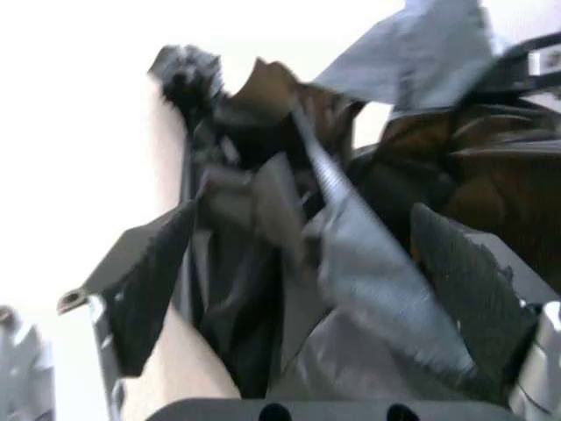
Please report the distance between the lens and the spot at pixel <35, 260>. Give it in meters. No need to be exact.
0.21 m
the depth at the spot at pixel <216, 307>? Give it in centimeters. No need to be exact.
25 cm
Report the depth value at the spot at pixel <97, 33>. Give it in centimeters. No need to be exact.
26 cm
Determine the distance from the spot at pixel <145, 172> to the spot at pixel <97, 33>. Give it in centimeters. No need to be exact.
11 cm
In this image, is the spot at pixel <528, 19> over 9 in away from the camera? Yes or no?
Yes
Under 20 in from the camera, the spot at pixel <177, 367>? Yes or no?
Yes
